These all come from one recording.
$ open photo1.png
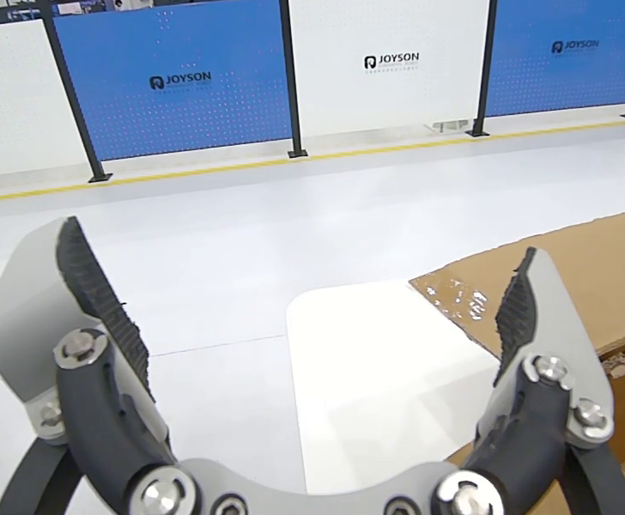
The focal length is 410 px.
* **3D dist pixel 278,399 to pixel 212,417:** 0.19 m
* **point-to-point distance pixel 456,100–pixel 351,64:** 0.84 m
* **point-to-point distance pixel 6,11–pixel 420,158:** 2.72 m
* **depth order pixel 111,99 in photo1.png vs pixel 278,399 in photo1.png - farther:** pixel 111,99 in photo1.png
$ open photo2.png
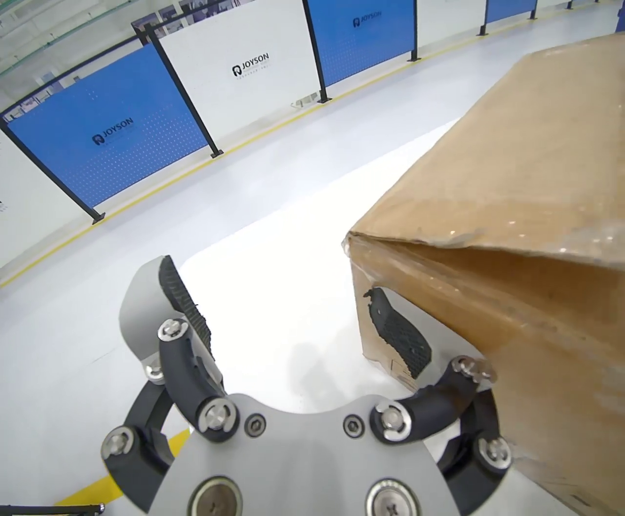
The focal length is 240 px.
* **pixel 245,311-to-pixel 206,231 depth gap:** 1.33 m
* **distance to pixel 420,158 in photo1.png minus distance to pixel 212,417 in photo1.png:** 1.49 m
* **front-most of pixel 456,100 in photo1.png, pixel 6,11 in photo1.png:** pixel 6,11 in photo1.png
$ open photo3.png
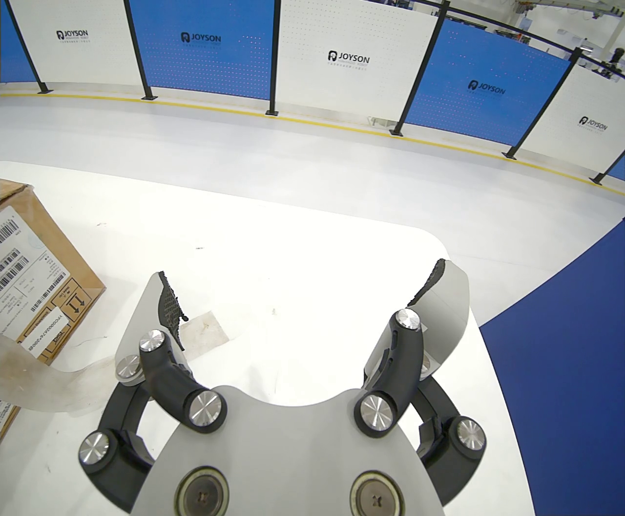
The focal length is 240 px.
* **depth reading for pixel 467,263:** 1.35 m
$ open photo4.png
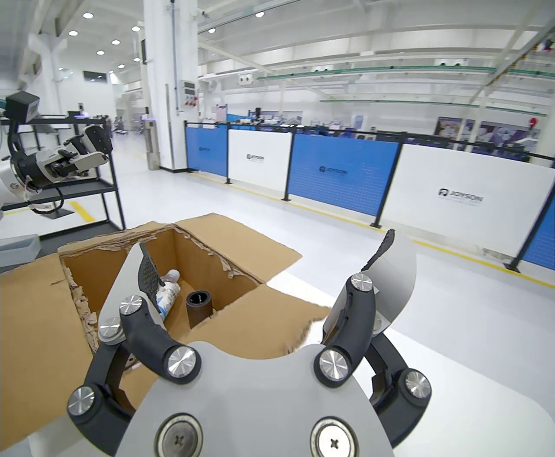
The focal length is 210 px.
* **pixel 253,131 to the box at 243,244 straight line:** 3.48 m
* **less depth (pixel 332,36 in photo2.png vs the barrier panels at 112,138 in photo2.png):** the barrier panels at 112,138 in photo2.png
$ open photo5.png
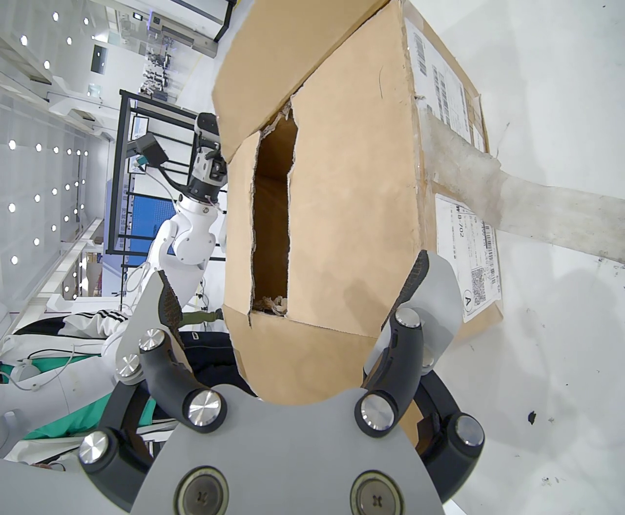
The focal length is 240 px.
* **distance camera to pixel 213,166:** 0.41 m
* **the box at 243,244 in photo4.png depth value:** 0.47 m
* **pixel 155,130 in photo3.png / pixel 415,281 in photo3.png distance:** 2.43 m
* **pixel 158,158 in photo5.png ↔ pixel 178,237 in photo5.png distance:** 0.14 m
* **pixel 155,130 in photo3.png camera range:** 2.02 m
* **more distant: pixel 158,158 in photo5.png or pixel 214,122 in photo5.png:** pixel 214,122 in photo5.png
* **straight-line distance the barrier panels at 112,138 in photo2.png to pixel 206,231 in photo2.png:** 1.42 m
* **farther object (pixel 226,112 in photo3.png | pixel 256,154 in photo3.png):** pixel 226,112 in photo3.png
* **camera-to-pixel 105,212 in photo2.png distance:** 2.29 m
